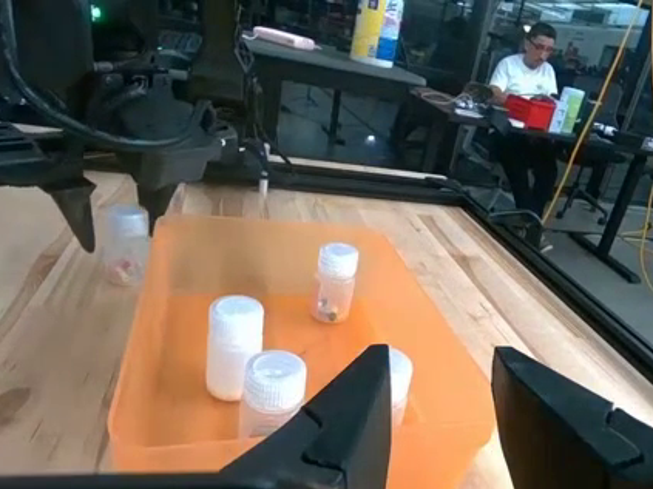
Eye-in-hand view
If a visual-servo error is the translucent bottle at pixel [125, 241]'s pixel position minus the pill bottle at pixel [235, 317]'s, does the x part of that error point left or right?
left

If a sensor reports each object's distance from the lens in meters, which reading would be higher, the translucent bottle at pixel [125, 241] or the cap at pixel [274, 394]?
the translucent bottle

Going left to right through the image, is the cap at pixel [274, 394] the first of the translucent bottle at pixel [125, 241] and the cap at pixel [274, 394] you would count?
no

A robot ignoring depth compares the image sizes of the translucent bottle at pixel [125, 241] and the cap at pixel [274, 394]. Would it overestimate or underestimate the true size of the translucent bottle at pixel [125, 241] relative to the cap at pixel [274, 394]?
underestimate

